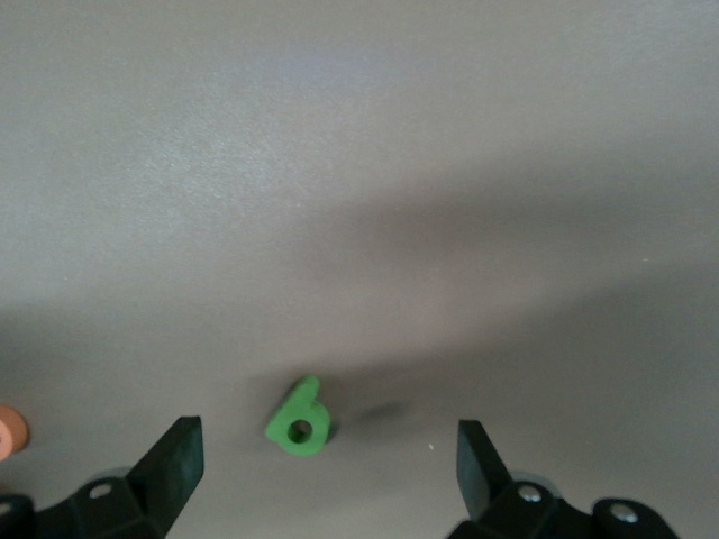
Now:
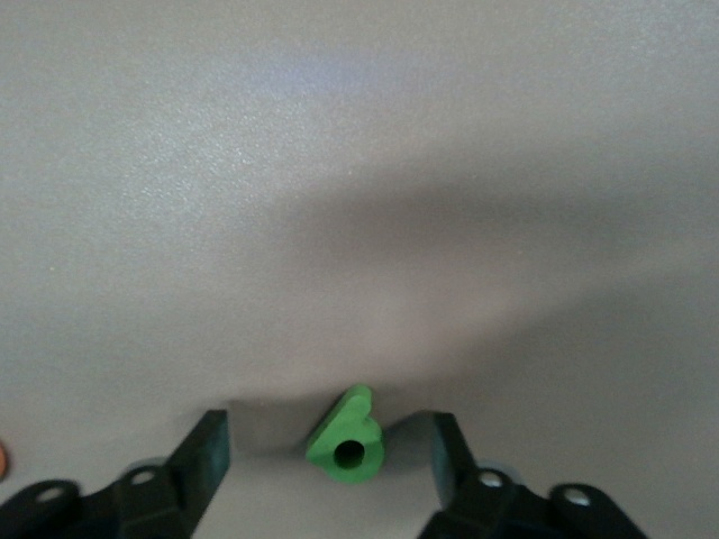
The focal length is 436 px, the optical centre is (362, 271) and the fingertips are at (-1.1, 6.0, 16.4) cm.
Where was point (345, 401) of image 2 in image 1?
[297, 388]
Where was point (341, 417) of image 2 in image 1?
[293, 400]
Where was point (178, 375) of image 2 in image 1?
[165, 365]
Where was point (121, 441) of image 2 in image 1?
[120, 418]
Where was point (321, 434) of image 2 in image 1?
[278, 414]
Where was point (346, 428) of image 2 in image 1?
[297, 410]
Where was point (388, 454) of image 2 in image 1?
[334, 432]
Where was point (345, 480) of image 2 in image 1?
[298, 452]
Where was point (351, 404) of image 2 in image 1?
[300, 391]
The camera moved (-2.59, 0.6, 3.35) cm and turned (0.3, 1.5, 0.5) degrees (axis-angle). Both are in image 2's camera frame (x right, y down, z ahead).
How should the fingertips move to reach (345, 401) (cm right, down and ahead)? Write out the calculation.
Match in image 1: (297, 388)
Lens distortion: small
Without the rotation = (297, 388) rotated by (-0.3, -1.5, -0.5) degrees = (286, 392)
Parallax in x = 286 - 345 = -59 px
Pixels from centre = 286 - 362 = -76 px
Depth = (focal length × move right - pixels from centre × move ahead) / parallax = (436 × (-2.59) - (-76) × 3.35) / (-59) = (-1129.24 - (-254.6)) / (-59) = -874.64 / (-59) = 14.8 cm
Right of the camera = (x - centre x) × depth / focal length = (345 - 362) × 14.8 / 436 = -0.6 cm
Down from the camera = (y - centre y) × depth / focal length = (401 - 271) × 14.8 / 436 = 4.4 cm
Offset = (right, down, depth) - fingertips = (-0.6, 4.4, 14.8) - (-1.1, 6.0, 16.4) = (0.5, -1.6, -1.6) cm
Between the fingers? maybe
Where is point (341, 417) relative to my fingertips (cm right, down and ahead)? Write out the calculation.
Match in image 1: (293, 400)
Lens distortion: small
Without the rotation = (293, 400) rotated by (-0.3, -1.5, -0.5) degrees = (282, 404)
Parallax in x = 282 - 341 = -59 px
Pixels from centre = 282 - 362 = -80 px
Depth = (focal length × move right - pixels from centre × move ahead) / parallax = (436 × (-2.59) - (-80) × 3.35) / (-59) = (-1129.24 - (-268)) / (-59) = -861.24 / (-59) = 14.6 cm
Right of the camera = (x - centre x) × depth / focal length = (341 - 362) × 14.6 / 436 = -0.7 cm
Down from the camera = (y - centre y) × depth / focal length = (417 - 271) × 14.6 / 436 = 4.9 cm
Offset = (right, down, depth) - fingertips = (-0.7, 4.9, 14.6) - (-1.1, 6.0, 16.4) = (0.4, -1.1, -1.8) cm
Between the fingers? maybe
